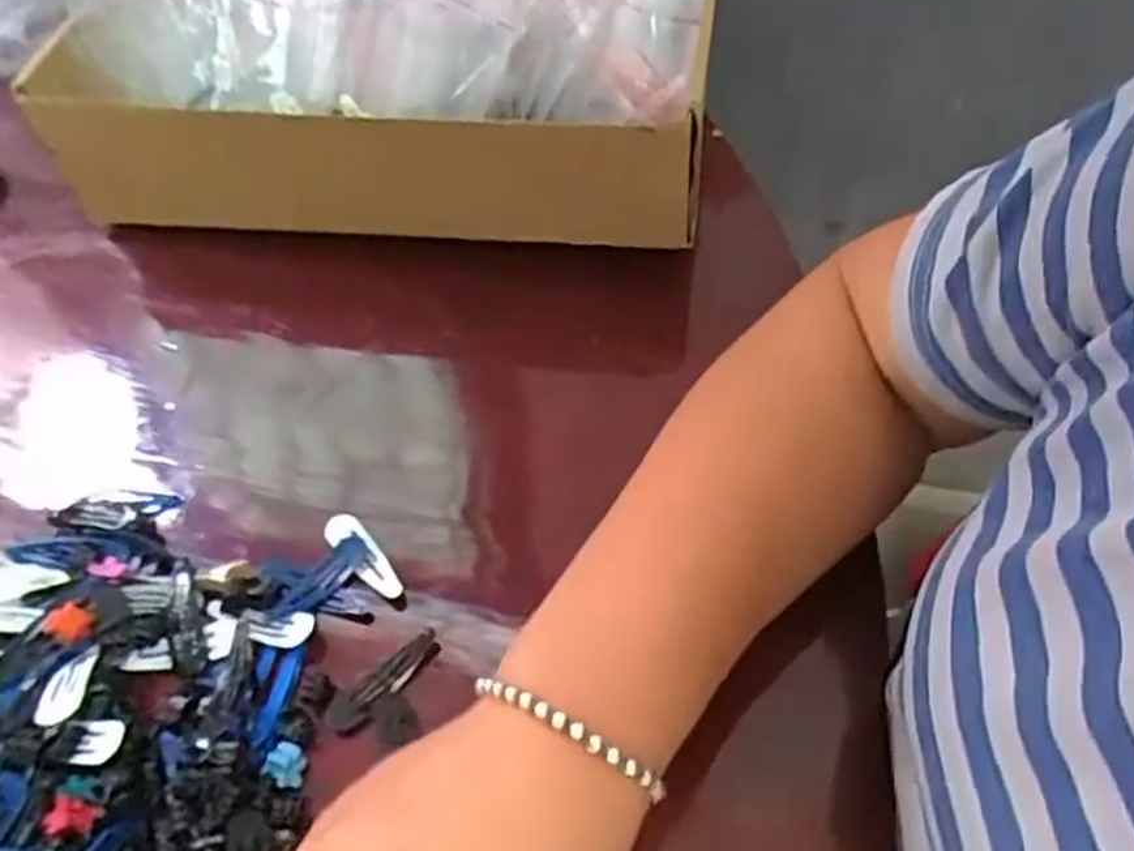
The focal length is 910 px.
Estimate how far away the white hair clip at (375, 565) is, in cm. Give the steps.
Edges: (329, 518), (402, 596)
Physical span ≈ 4.3 cm
Span in the image = sqrt((402 - 329)^2 + (596 - 518)^2) = 107 px
Depth = focal length * physical span / span in the image = 910 * 4.3 / 107 = 36.6 cm
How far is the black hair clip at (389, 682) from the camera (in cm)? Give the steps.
Edges: (328, 729), (435, 635)
Physical span ≈ 5.3 cm
Span in the image = sqrt((435 - 328)^2 + (729 - 635)^2) = 142 px
Depth = focal length * physical span / span in the image = 910 * 5.3 / 142 = 34.0 cm
